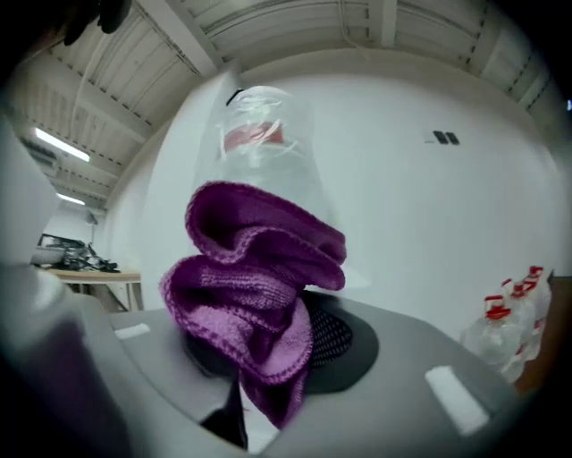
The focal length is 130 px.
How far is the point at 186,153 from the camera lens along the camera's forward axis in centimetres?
55.5

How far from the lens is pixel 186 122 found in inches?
26.72

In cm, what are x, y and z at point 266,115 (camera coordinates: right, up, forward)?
(-3.1, 19.6, 20.1)

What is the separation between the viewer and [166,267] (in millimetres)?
442

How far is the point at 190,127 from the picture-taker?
623 millimetres

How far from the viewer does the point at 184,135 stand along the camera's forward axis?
24.53 inches

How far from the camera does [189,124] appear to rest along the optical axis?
0.645 meters

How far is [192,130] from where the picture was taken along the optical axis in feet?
1.976

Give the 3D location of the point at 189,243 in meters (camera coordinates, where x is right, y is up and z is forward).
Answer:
(-0.341, -0.065, 0.424)

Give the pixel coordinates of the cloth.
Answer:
[254,277]

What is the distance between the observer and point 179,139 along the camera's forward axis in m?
0.640
